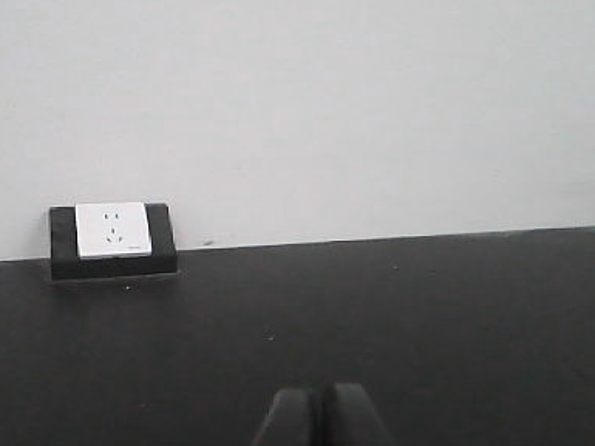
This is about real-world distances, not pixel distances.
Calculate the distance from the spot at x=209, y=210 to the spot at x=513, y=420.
52.6 cm
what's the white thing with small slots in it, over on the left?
a power socket
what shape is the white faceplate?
It's roughly square.
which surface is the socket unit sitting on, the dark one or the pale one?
the dark one
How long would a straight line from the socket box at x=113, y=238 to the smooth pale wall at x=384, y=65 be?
41.9 cm
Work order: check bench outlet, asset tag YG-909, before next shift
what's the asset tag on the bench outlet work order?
YG-909
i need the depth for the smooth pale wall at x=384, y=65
102.6 cm
